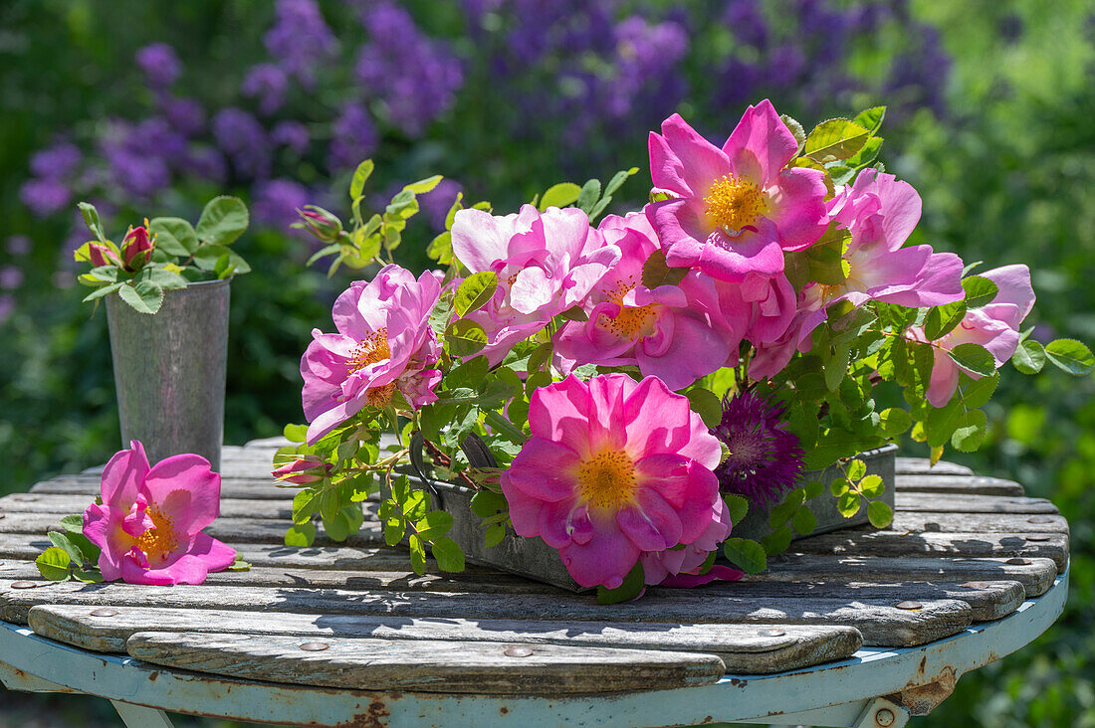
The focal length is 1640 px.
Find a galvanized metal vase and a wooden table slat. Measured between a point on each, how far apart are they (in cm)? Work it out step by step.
Galvanized metal vase: at (172, 370), depth ≈ 99.9 cm
Wooden table slat: at (495, 631), depth ≈ 80.0 cm
Offset in the image plane ≈ 24.0 cm
Depth offset = 99.9 - 80.0 = 19.9 cm
Straight-line distance = √(offset in the image plane² + depth offset²) = √(24.0² + 19.9²) = 31.2 cm
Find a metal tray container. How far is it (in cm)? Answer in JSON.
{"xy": [553, 566], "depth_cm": 87.2}
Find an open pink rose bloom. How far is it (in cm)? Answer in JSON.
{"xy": [615, 477], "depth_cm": 81.1}
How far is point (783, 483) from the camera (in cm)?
88.8
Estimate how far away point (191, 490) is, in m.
0.910
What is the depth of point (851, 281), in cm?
85.2
